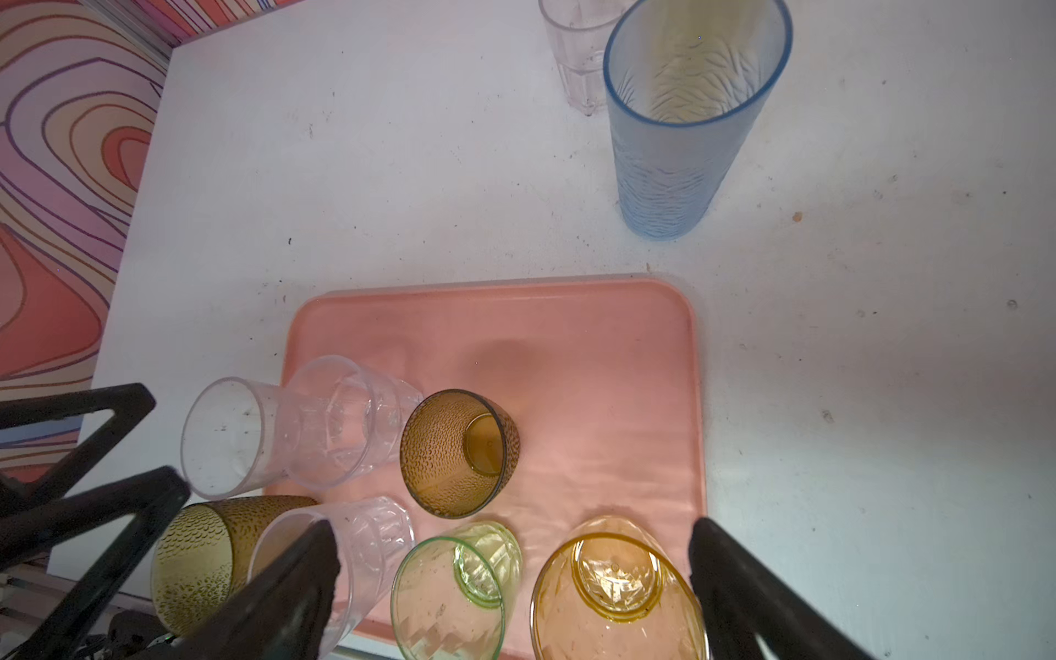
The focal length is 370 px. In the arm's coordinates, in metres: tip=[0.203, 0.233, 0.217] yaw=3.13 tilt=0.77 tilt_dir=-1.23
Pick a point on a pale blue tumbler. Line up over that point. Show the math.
Pale blue tumbler: pixel (694, 56)
Where the gripper would land: (586, 467)
Error right in the picture ~ 0.086 m
Error up in the picture ~ 0.224 m
Picture right, in the arm's axes = (cos(yaw), sin(yaw)) = (cos(3.13), sin(3.13)) = (-1.000, 0.012)
Picture up, in the arm's axes = (-sin(yaw), cos(yaw)) = (-0.012, -1.000)
Move = error right * picture right + error up * picture up = 0.086 * (-1.000, 0.012) + 0.224 * (-0.012, -1.000) = (-0.089, -0.223) m
Goal = tip + move = (0.203, 0.233) + (-0.089, -0.223) = (0.114, 0.010) m
Distance to move = sqrt((-0.089)**2 + (-0.223)**2) = 0.240 m
Lined up to begin with (within 0.02 m)? 0.240 >= 0.02, so no
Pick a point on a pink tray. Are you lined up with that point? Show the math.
Pink tray: pixel (581, 353)
Where the gripper would land: (586, 467)
Error right in the picture ~ 0.000 m
Error up in the picture ~ 0.081 m
Picture right, in the arm's axes = (cos(yaw), sin(yaw)) = (cos(3.13), sin(3.13)) = (-1.000, 0.012)
Picture up, in the arm's axes = (-sin(yaw), cos(yaw)) = (-0.012, -1.000)
Move = error right * picture right + error up * picture up = 0.000 * (-1.000, 0.012) + 0.081 * (-0.012, -1.000) = (-0.001, -0.081) m
Goal = tip + move = (0.203, 0.233) + (-0.001, -0.081) = (0.202, 0.152) m
Distance to move = sqrt((-0.001)**2 + (-0.081)**2) = 0.081 m
Lined up (within 0.02 m)? 0.081 >= 0.02, so no
